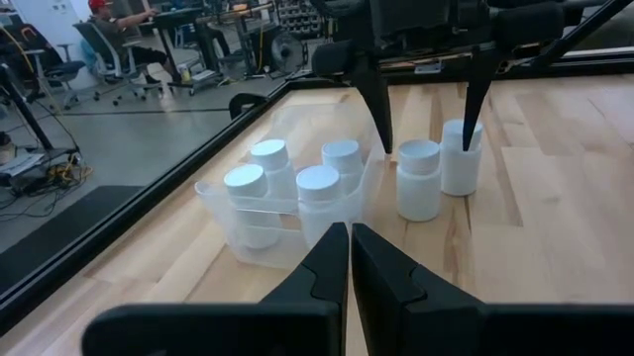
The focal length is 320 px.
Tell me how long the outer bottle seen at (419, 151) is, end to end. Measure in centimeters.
7.4
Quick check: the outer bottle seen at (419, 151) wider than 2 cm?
Yes.
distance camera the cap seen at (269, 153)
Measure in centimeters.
29.8
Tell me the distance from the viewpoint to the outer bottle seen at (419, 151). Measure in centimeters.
27.1
